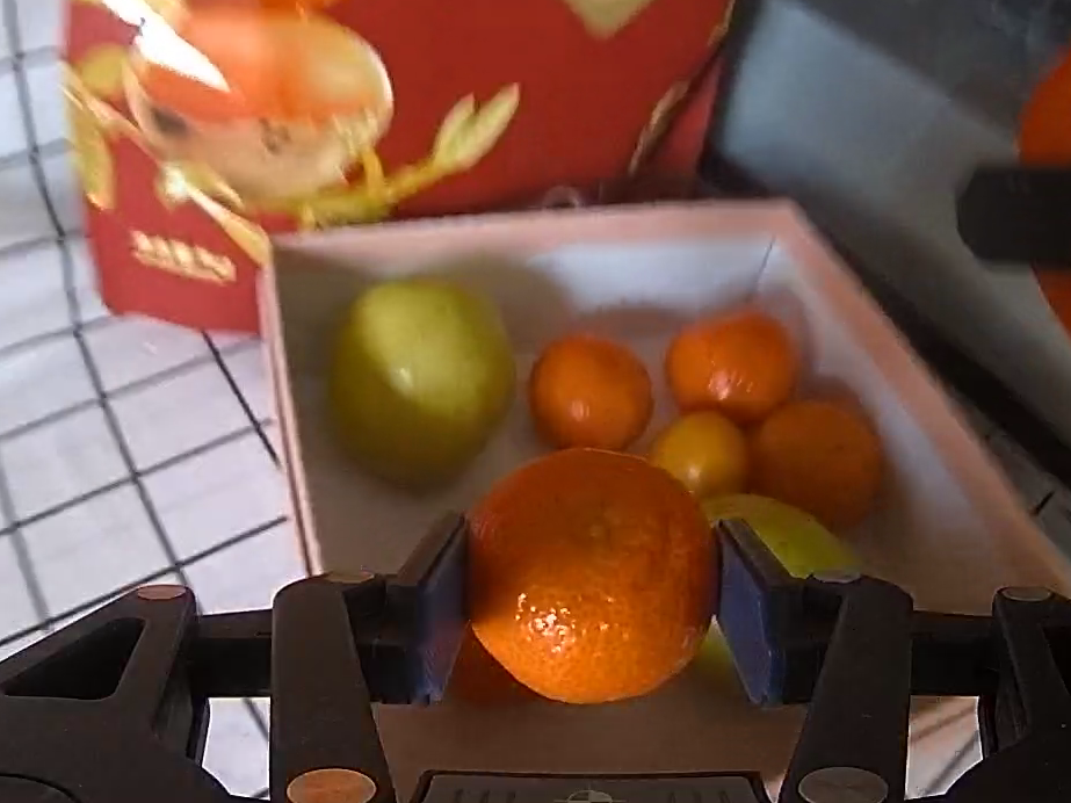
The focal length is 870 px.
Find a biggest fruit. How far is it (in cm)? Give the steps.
Location: (419, 397)
Edges: (416, 488), (427, 279)
Apparent size = sqrt((427 - 416)**2 + (488 - 279)**2) = 209 px
Physical size ~ 6.5 cm
Depth = focal length * physical size / apparent size = 870 * 6.5 / 209 = 27.1 cm
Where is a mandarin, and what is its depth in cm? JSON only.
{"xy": [593, 580], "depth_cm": 12.3}
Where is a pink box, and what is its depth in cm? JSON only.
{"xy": [631, 272], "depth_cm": 31.6}
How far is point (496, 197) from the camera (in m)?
0.303
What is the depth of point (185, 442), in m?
0.277
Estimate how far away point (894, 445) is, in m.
0.289
